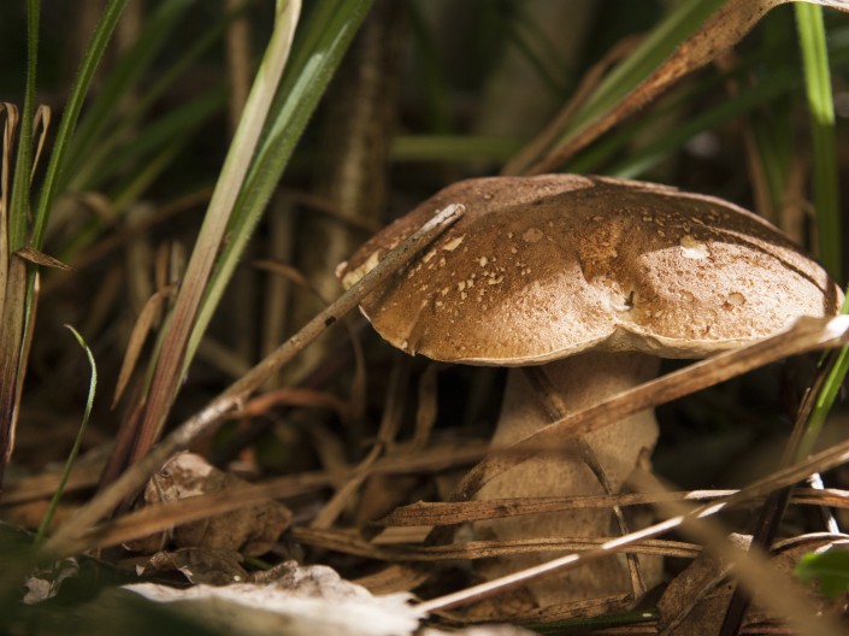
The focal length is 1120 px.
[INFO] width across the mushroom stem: 0.033 m
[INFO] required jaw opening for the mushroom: 0.078 m
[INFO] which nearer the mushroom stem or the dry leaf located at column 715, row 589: the dry leaf
